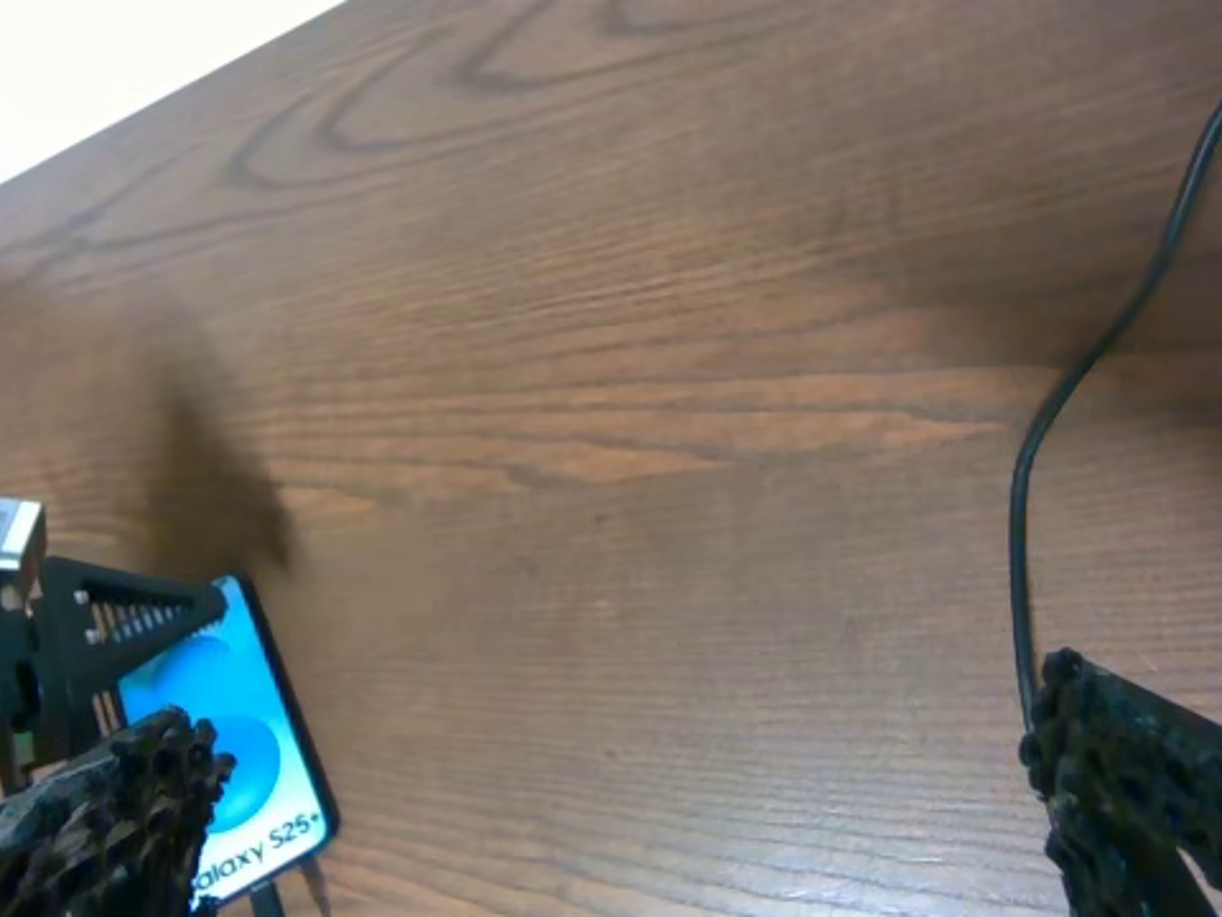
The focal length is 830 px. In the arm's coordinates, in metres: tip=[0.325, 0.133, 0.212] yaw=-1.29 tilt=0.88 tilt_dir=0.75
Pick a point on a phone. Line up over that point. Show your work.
Phone: at (215, 676)
Going straight down, the gripper lands at: (905, 746)
Offset right in the picture ≈ -0.328 m
Offset up in the picture ≈ 0.031 m
Picture right, in the arm's axes = (cos(yaw), sin(yaw)) = (cos(-1.29), sin(-1.29)) = (0.277, -0.961)
Picture up, in the arm's axes = (-sin(yaw), cos(yaw)) = (0.961, 0.277)
Move = offset right × picture right + offset up × picture up = -0.328 × (0.277, -0.961) + 0.031 × (0.961, 0.277) = (-0.061, 0.324) m
New position = tip + move = (0.325, 0.133) + (-0.061, 0.324) = (0.264, 0.457) m
Length of the move = √((-0.061)² + 0.324²) = 0.330 m
Already lined up (within 0.02 m)? 0.330 ≥ 0.02, so no
